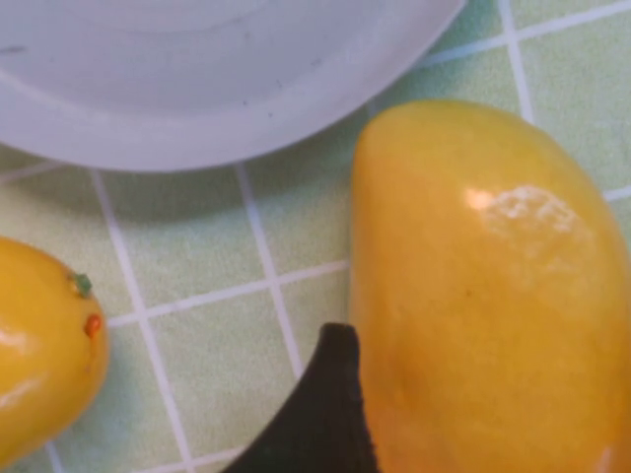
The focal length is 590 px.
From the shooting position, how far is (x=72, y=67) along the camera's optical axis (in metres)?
0.15

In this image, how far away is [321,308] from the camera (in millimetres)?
163

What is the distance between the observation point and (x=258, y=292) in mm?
162

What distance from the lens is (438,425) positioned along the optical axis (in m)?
0.12

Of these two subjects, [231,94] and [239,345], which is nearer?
[231,94]

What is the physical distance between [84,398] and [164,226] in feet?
0.16

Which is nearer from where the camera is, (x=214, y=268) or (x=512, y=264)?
(x=512, y=264)

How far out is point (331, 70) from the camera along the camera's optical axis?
14.2 centimetres

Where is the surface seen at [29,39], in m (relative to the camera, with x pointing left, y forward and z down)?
(0.070, 0.149, -0.051)

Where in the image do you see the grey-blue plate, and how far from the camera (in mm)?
(196, 89), 146 mm

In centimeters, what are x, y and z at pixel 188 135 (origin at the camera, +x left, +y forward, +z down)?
(2.9, 14.2, -2.6)

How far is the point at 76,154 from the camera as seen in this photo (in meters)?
0.14

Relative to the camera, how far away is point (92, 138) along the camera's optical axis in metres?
0.14

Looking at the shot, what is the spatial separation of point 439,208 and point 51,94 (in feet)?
0.33

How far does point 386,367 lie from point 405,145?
0.155ft

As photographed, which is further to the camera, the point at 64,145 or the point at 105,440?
the point at 105,440

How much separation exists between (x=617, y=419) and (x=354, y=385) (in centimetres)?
6.4

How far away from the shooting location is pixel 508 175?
11.8 centimetres
